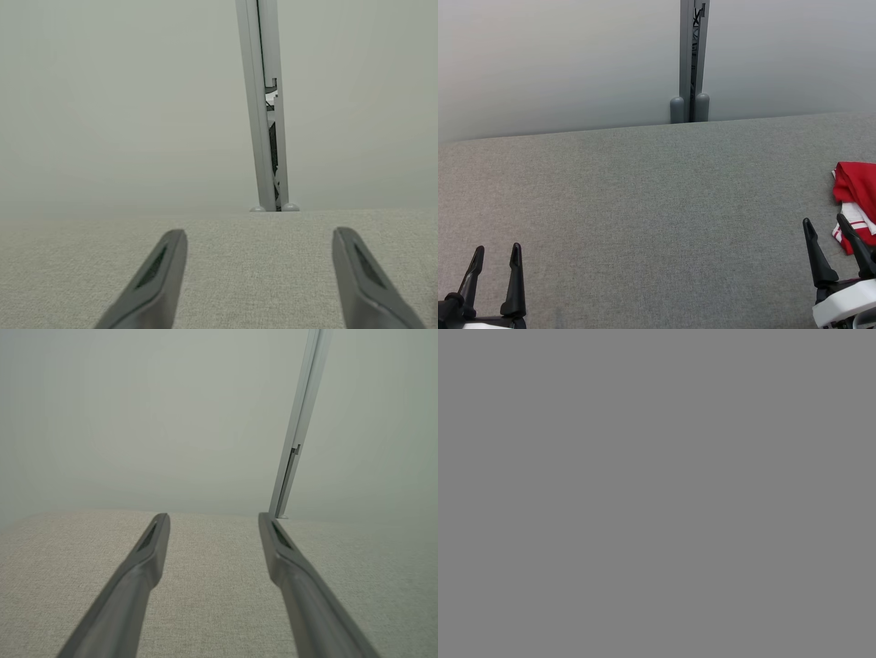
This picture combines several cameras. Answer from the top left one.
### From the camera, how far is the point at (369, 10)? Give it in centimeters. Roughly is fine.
Approx. 61 cm

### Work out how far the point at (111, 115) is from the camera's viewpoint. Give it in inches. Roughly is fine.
Approx. 30 in

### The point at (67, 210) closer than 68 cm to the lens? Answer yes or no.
No

